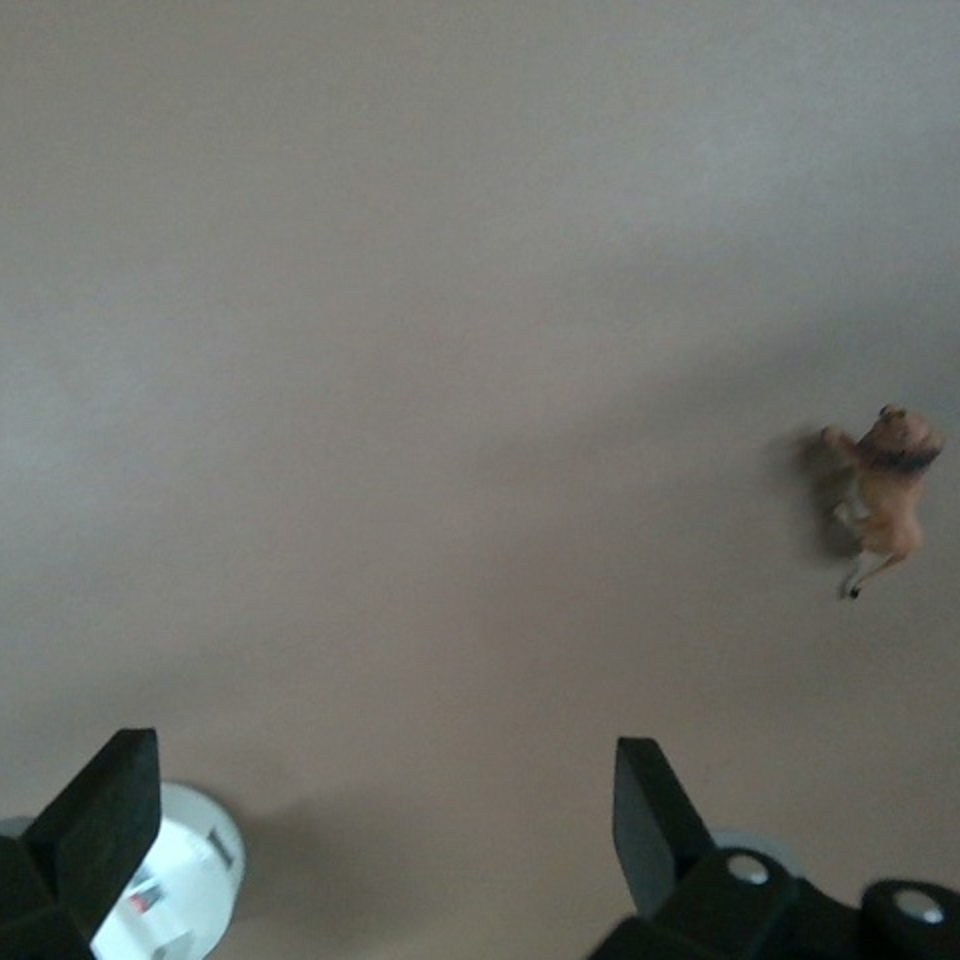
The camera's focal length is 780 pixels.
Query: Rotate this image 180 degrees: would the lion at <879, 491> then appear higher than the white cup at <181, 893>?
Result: No.
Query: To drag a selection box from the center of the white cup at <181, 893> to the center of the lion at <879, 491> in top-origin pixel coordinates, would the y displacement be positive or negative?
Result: Negative.
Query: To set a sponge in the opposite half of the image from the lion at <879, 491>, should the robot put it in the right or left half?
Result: Left.
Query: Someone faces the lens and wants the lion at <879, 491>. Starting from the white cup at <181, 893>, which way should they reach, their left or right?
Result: Left.
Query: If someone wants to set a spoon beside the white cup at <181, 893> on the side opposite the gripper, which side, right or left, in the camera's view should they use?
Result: Left.
